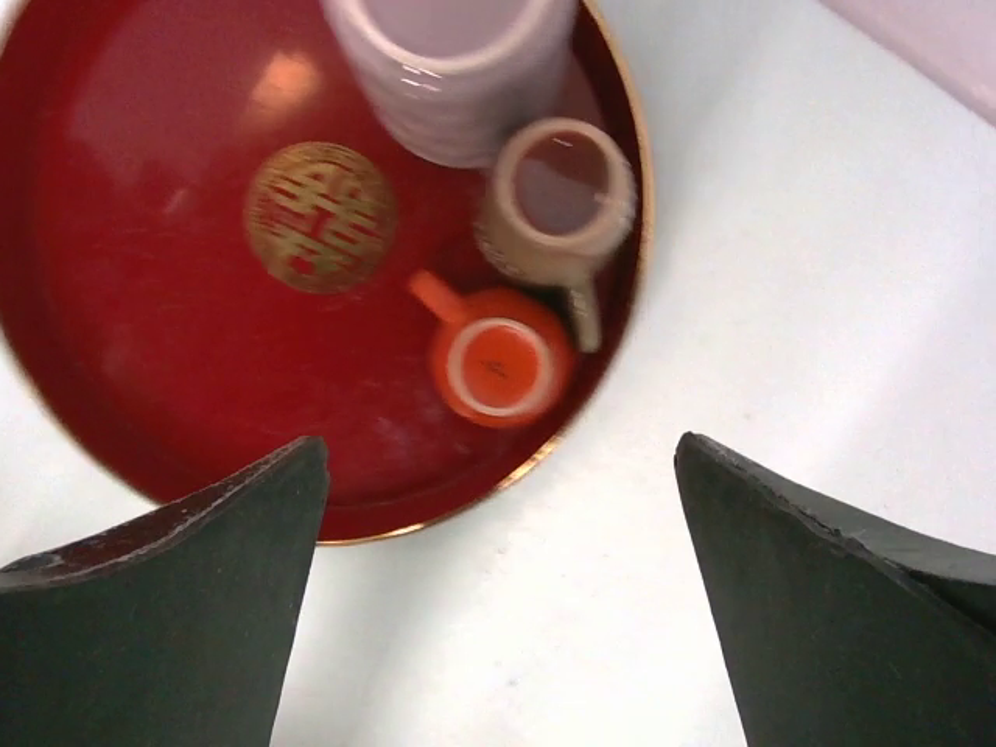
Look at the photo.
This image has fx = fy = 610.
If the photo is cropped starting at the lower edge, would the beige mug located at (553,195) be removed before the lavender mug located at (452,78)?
Yes.
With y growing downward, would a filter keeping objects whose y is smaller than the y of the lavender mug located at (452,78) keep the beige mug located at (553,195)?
No.
